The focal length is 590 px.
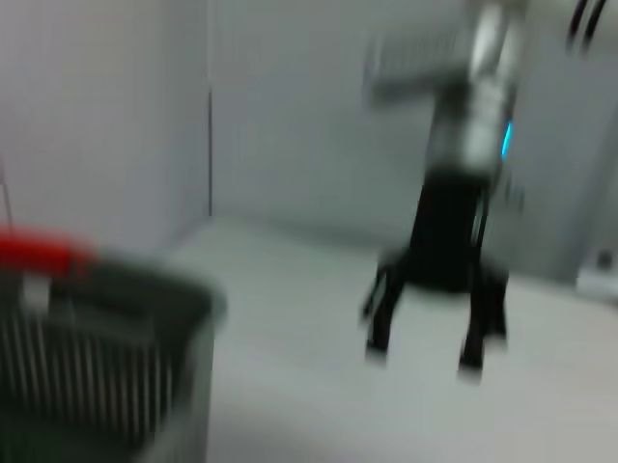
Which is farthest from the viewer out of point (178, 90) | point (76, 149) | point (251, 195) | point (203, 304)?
point (251, 195)

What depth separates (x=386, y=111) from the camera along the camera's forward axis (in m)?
0.80

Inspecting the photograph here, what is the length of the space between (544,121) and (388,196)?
0.736 ft

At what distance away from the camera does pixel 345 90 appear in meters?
0.80

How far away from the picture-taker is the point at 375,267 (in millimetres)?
860

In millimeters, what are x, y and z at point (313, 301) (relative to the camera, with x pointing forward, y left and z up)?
(759, -14, -85)

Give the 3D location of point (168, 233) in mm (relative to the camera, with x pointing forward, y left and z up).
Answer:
(809, 184, 2)

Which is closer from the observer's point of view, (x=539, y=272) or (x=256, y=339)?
(x=256, y=339)

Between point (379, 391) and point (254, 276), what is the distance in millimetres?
270

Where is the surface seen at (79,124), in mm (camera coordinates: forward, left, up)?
(593, 223, 111)

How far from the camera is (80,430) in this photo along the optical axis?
48.5 cm

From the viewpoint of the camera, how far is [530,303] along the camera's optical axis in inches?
31.37

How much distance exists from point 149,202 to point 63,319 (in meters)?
0.32

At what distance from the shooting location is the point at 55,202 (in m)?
0.57

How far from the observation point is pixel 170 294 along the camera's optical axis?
399 mm

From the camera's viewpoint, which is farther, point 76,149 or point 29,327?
point 76,149

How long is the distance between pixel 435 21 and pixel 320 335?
413mm

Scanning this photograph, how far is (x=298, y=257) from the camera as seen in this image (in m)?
0.87

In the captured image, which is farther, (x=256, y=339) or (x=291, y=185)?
(x=291, y=185)

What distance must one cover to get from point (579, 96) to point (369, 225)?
32.2 cm

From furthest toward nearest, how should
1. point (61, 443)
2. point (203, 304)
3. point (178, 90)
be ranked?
point (178, 90), point (61, 443), point (203, 304)

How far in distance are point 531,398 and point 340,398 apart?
0.20 m

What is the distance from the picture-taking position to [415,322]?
73.1 centimetres
